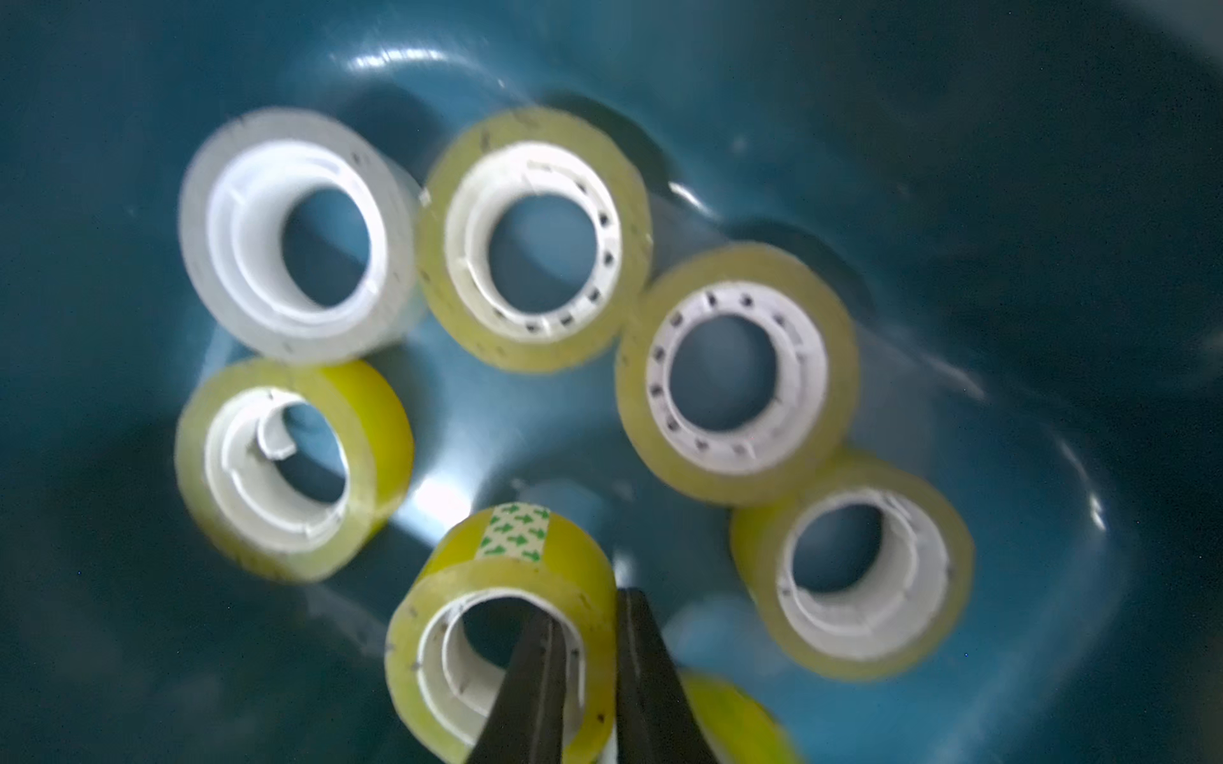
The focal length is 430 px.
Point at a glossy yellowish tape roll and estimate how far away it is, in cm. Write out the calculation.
Location: (864, 632)
Opposite edges: (764, 621), (956, 513)
Size in pixels = sqrt((956 - 764)^2 + (621 - 513)^2) = 220 px
Physical size: about 4.6 cm
Distance from the camera = focal length * physical size / size in pixels = 430 * 4.6 / 220 = 9.0 cm
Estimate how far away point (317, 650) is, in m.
0.106
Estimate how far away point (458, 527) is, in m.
0.092
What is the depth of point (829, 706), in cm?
11.6
